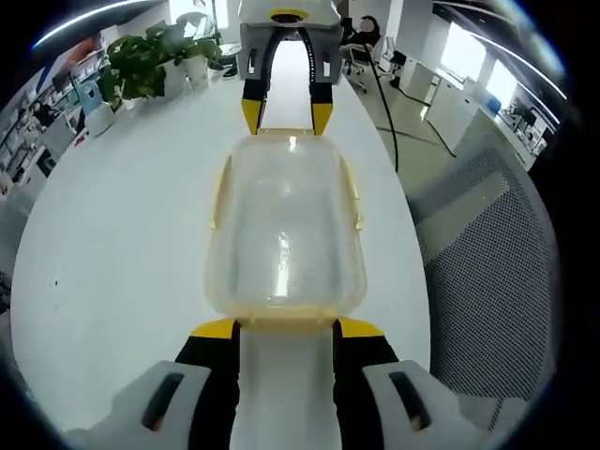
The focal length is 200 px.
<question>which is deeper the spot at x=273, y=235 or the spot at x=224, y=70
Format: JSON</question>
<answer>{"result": "spot at x=224, y=70"}</answer>
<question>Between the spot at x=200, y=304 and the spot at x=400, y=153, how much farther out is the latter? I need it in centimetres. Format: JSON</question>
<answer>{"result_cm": 136.9}</answer>
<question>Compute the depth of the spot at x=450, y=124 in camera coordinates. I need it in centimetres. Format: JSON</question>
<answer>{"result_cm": 158.9}</answer>
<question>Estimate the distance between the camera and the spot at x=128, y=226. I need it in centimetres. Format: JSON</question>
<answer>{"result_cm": 21.5}</answer>
